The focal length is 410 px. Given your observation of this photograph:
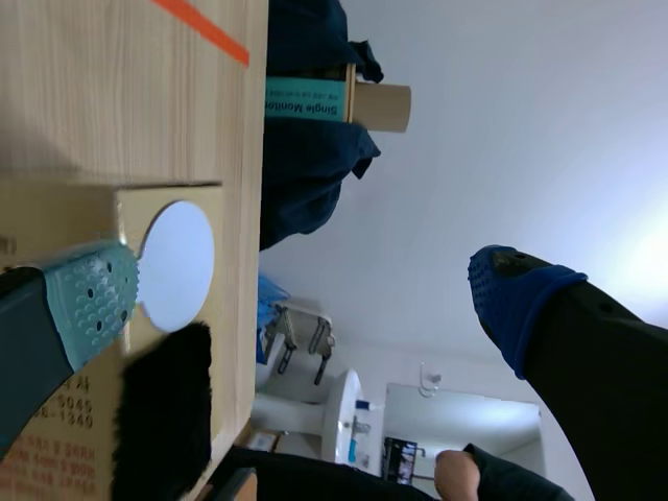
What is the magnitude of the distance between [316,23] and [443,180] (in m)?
0.822

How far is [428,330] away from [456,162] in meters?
1.180

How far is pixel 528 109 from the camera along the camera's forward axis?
1.086m

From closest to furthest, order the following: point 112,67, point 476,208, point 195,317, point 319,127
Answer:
point 195,317
point 112,67
point 319,127
point 476,208

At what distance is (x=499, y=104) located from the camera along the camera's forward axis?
1.090m

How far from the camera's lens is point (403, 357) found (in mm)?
2508

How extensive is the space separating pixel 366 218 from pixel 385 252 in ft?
0.715

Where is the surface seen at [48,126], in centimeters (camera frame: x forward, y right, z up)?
(24.8, -17.9, 7.5)

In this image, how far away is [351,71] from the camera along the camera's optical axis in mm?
643

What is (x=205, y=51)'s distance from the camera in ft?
1.357

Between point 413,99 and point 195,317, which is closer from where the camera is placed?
point 195,317

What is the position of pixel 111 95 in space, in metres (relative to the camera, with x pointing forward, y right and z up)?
(0.295, -0.167, 0.112)

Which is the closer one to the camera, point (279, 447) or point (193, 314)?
point (193, 314)

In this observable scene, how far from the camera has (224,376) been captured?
53.9 cm

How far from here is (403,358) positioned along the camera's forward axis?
250.4 cm

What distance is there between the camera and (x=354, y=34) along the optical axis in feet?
3.325

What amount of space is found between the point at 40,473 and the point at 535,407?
2.530m

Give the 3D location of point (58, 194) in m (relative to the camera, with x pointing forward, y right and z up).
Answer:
(0.175, -0.122, 0.023)

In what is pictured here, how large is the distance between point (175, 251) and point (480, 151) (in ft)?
3.829

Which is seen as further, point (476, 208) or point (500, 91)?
point (476, 208)

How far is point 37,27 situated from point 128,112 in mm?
84

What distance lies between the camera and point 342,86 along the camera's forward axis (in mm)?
648

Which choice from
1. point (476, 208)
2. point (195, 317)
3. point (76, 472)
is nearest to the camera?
point (76, 472)
